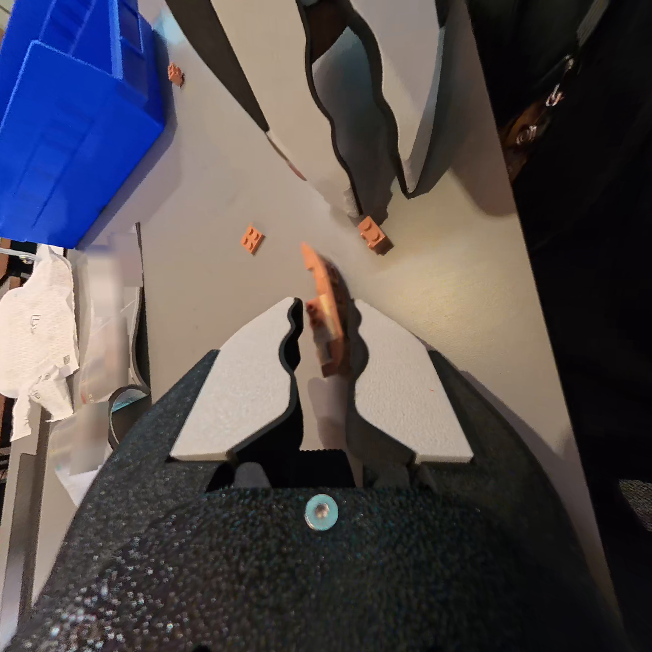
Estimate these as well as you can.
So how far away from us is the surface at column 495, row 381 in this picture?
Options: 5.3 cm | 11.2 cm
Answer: 11.2 cm
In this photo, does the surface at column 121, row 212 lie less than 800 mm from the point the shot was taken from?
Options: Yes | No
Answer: Yes
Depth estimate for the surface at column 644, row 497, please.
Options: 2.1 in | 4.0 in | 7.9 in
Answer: 7.9 in
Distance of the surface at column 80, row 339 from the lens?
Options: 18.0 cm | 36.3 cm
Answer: 36.3 cm
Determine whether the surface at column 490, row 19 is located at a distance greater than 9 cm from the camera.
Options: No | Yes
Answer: Yes
